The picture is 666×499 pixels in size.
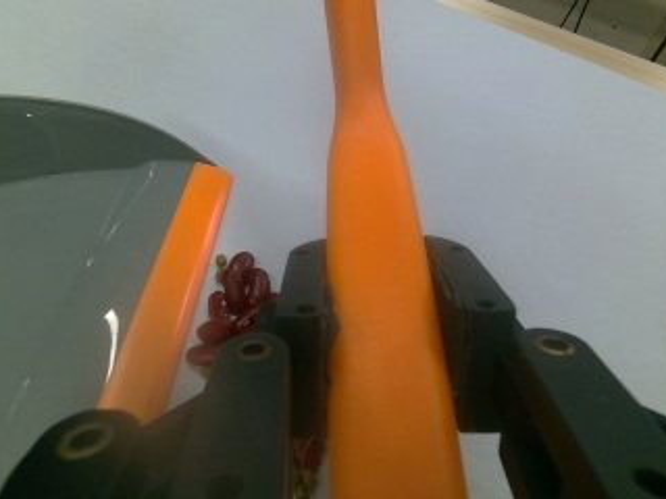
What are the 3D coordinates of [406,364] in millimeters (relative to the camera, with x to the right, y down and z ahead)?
(13, 20, 77)

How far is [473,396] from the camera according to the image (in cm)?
7.7

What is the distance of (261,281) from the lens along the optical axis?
16.4cm

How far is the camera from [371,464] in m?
0.067

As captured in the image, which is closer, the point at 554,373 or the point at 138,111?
the point at 554,373

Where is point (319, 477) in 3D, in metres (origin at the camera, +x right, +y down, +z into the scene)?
(-0.003, 0.053, 0.105)

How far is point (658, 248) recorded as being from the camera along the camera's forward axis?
0.202 m

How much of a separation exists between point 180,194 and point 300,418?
0.141m

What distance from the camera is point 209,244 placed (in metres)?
0.174

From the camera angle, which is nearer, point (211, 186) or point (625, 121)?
point (211, 186)

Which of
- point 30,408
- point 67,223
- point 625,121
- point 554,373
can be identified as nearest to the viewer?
point 554,373

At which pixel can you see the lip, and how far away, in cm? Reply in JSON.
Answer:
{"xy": [169, 285], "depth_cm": 15.9}

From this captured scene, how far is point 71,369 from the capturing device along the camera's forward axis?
140mm

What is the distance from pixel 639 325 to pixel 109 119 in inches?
9.63

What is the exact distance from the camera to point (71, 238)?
0.173 m

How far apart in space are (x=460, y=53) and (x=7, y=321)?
297 millimetres

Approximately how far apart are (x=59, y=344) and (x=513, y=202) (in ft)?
0.632

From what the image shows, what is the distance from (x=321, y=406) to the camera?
77 millimetres
